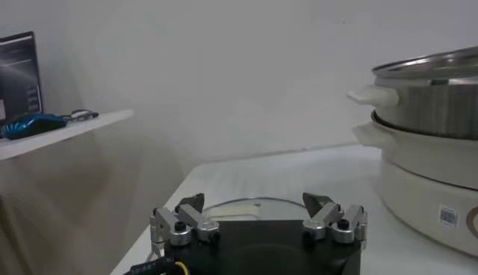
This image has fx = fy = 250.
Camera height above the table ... 253 mm
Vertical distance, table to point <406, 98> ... 189 mm
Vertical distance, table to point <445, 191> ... 85 mm
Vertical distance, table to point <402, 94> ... 193 mm
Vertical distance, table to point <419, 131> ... 150 mm
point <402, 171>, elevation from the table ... 89 mm
